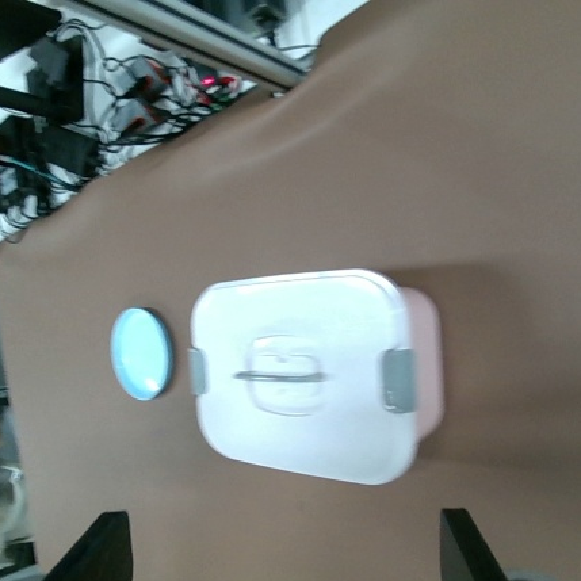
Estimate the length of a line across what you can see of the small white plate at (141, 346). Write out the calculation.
Physical span ≈ 18.2 cm
Opposite edges: (142, 309), (142, 400)
Apparent span = 400 − 309 = 91 px
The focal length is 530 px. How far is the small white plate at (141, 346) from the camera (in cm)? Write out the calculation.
Distance from the camera = focal length × physical span ÷ apparent span = 530 × 18.2 ÷ 91 = 106.0 cm
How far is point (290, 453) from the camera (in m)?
0.64
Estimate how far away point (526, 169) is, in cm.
59.2
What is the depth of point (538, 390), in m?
0.60
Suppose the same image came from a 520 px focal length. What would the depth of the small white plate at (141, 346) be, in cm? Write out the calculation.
Distance from the camera = focal length × physical span ÷ apparent span = 520 × 18.2 ÷ 91 = 104.0 cm
